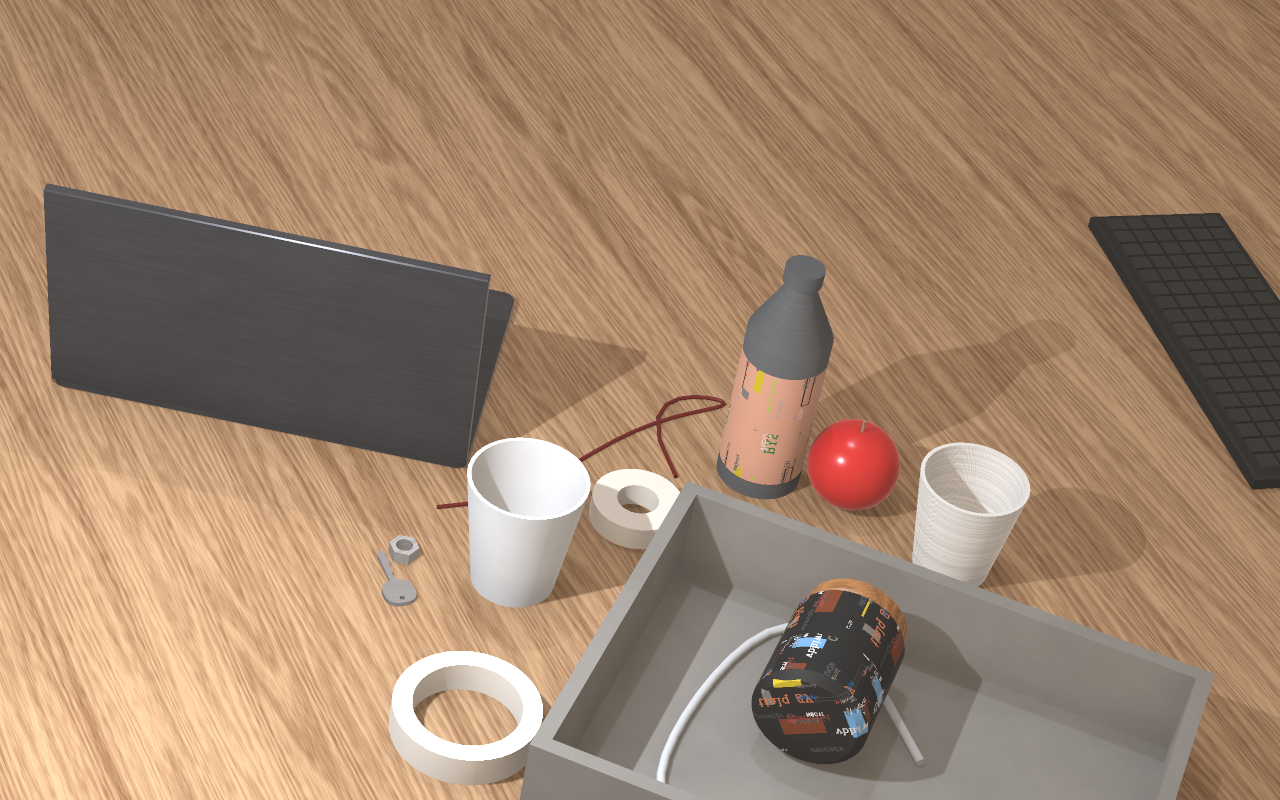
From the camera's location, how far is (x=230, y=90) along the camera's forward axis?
2.447 metres

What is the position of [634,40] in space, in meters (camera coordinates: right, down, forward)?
(-0.005, -0.341, 2.615)

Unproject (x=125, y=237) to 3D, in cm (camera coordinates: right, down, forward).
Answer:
(-36.8, -11.6, 197.1)

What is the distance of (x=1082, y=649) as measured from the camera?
1.952 m

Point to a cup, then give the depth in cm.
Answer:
(966, 509), 210.2 cm

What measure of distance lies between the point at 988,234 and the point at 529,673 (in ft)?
2.385

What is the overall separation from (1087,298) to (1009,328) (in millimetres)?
95

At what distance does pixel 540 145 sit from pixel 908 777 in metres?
0.779

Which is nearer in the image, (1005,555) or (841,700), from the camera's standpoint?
(841,700)

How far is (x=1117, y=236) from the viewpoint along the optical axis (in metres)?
2.450

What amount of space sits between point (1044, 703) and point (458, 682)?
42.6cm

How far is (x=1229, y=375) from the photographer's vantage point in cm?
231.4

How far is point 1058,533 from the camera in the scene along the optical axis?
214.7 centimetres

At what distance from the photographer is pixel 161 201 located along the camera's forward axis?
2.304m

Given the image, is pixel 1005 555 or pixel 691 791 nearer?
pixel 691 791

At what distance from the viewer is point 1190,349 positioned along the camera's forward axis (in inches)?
91.92

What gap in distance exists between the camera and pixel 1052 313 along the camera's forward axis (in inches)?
93.45
